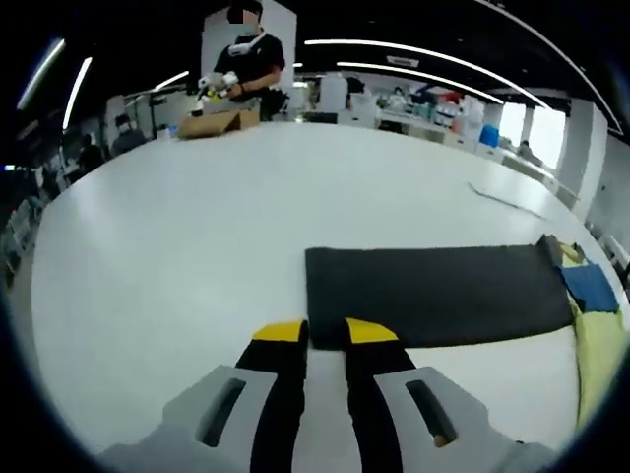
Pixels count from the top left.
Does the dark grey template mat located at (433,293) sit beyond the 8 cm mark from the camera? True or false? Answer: True.
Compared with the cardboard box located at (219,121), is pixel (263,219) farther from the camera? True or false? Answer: False.
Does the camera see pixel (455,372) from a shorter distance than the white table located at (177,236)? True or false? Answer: True.
